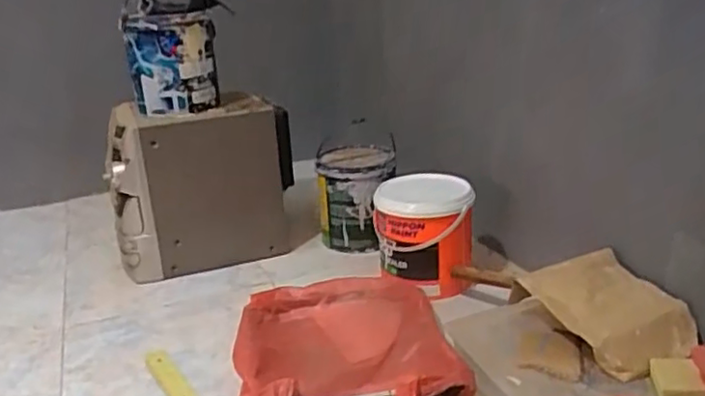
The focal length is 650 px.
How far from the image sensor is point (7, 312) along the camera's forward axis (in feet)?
4.24

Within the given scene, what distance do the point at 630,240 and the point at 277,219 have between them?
0.73 m

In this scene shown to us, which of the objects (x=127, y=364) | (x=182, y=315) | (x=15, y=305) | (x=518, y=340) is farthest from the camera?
(x=15, y=305)

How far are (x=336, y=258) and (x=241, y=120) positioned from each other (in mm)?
375

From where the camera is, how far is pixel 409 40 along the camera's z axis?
1217mm

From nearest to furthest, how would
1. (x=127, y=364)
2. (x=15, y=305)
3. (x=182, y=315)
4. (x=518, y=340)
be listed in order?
1. (x=518, y=340)
2. (x=127, y=364)
3. (x=182, y=315)
4. (x=15, y=305)

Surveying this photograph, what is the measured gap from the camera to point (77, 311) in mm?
1273

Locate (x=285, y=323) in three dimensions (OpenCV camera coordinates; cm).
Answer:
(-11.8, 22.1, 114.4)

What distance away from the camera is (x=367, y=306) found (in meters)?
1.19

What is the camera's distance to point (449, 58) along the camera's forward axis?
3.823 feet

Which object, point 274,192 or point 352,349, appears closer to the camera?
point 352,349

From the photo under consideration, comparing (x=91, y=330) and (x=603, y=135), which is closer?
(x=603, y=135)

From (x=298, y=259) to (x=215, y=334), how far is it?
39.2 centimetres

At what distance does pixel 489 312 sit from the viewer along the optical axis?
104.2 centimetres

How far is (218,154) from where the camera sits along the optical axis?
1.38 metres

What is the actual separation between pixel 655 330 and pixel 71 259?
123.4 centimetres

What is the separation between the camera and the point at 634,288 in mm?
949

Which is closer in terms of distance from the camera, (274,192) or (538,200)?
(538,200)

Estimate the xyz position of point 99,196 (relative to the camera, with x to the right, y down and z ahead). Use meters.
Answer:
(-0.697, -0.004, 1.791)

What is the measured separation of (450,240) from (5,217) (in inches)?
52.88

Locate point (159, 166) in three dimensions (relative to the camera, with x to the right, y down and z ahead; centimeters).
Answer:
(-39.4, -6.4, 132.6)

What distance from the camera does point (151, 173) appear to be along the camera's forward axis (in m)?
1.33

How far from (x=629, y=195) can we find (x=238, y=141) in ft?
2.54
